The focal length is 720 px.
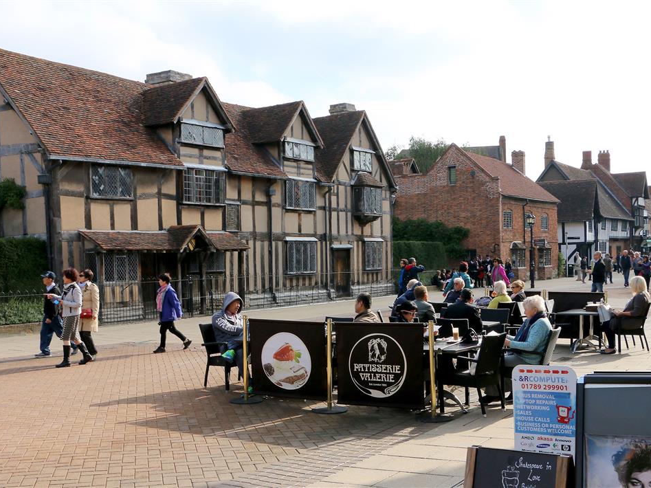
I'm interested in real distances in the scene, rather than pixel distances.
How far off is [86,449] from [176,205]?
730 inches

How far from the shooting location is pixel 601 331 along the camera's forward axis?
46.0 ft

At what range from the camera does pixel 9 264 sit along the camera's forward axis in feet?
70.4

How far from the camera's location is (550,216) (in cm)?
5428

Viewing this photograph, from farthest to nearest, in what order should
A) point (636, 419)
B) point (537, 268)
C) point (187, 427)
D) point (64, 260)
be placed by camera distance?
point (537, 268) → point (64, 260) → point (187, 427) → point (636, 419)

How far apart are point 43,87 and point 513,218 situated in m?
32.3

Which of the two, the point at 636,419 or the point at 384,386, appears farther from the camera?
the point at 384,386

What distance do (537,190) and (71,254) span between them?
38979 millimetres

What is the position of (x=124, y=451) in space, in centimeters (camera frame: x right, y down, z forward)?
(-218, 225, 776)

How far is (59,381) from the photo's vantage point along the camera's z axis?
12.4m

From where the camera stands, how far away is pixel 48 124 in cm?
2273

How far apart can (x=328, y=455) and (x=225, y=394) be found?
12.4ft

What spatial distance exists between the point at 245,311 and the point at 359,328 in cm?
1874

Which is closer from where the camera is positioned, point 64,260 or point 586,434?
point 586,434

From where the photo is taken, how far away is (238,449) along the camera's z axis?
7.75 meters

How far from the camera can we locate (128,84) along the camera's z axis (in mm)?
28087

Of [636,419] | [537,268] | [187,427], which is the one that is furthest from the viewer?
[537,268]

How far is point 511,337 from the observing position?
11.0 m

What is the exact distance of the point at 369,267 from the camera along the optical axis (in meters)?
35.1

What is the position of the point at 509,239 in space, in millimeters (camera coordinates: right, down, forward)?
(12009, -291, 46986)

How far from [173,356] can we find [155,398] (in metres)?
4.59

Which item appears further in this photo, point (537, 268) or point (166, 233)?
point (537, 268)

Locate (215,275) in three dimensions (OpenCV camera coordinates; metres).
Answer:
(-4.14, 1.20, 26.99)
